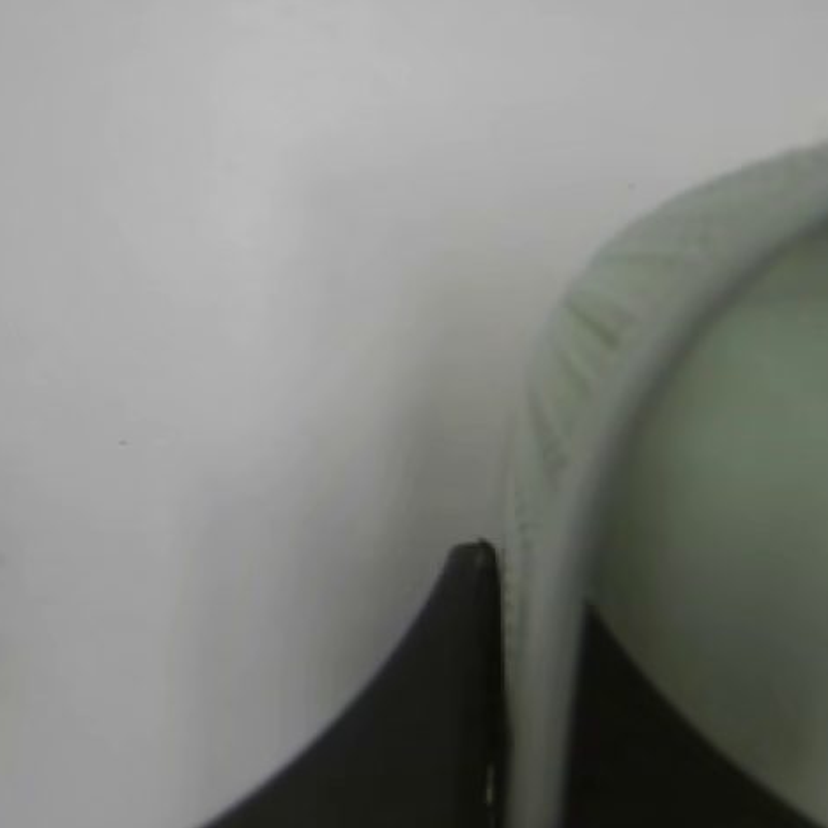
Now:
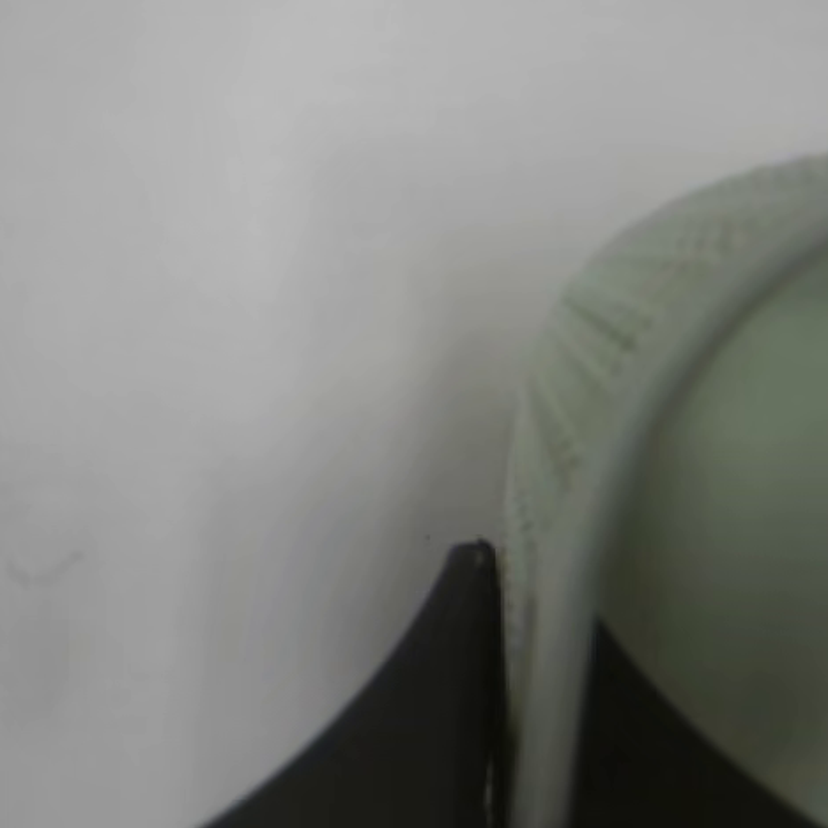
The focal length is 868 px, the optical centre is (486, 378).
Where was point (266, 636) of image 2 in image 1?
[194, 642]
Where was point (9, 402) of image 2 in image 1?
out of view
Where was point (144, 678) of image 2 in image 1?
[71, 688]
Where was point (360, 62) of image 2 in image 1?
[274, 72]
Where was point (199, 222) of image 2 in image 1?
[117, 230]
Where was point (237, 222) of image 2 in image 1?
[156, 229]
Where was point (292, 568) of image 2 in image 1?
[219, 574]
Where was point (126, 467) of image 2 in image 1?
[49, 475]
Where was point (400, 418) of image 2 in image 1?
[324, 421]
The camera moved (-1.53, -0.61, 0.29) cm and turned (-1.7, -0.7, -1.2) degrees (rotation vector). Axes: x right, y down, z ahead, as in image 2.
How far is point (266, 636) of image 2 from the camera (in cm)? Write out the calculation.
In image 1: (194, 642)
Lens distortion: small
Corrected for the turn = (194, 642) rotated by (1.7, 0.7, 1.2) degrees = (203, 607)
Disparity in x = 203 − 266 = -63 px
Pixels from centre = 203 − 486 = -283 px
Depth = (focal length × move right − pixels from centre × move ahead) ÷ disparity = (868 × (-1.53) − (-283) × 0.29) ÷ (-63) = (-1328.04 − (-82.07)) ÷ (-63) = -1245.97 ÷ (-63) = 19.8 cm
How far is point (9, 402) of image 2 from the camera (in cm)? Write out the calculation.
In image 1: out of view, so can't triangulate
Depth by eye ≈ 18.8 cm
